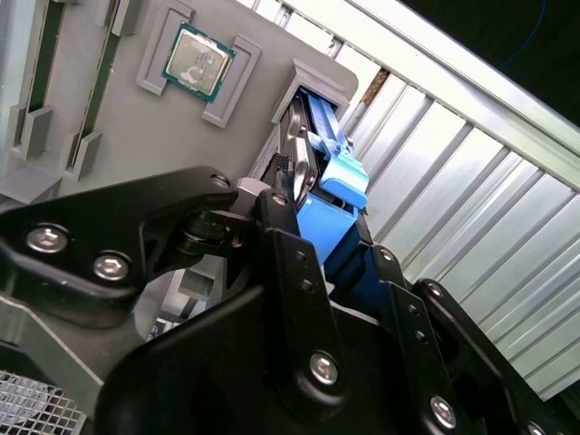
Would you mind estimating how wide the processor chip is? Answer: 1.4 in.
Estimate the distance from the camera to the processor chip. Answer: 9.1 in.
